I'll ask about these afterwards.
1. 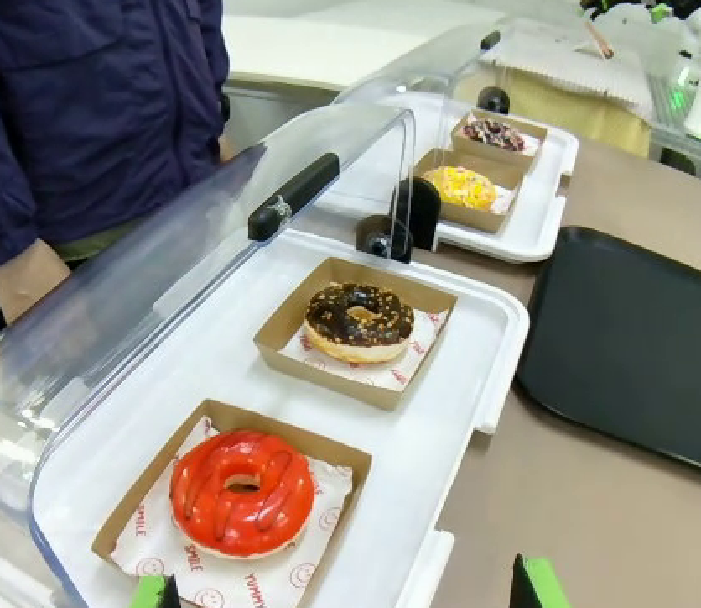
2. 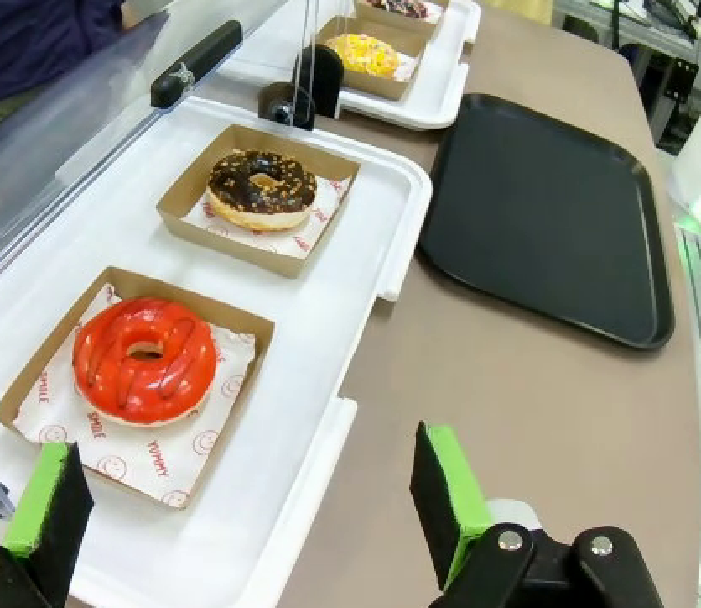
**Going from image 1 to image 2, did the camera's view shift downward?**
yes

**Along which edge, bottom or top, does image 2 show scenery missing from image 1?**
bottom

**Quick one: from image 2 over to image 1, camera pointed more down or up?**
up

